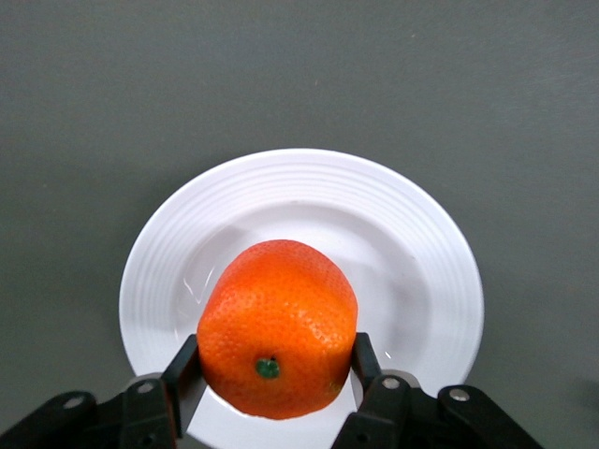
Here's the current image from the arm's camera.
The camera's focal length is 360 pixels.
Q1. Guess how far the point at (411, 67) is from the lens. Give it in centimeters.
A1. 20.9 cm

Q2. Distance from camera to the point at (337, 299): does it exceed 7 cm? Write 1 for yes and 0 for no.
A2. 1

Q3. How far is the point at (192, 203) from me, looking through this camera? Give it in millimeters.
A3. 199 mm

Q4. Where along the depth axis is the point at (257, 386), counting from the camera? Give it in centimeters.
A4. 13.3 cm

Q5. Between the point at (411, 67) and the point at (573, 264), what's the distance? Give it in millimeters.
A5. 173 mm

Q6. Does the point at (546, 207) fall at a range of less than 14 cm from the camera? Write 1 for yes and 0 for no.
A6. 0

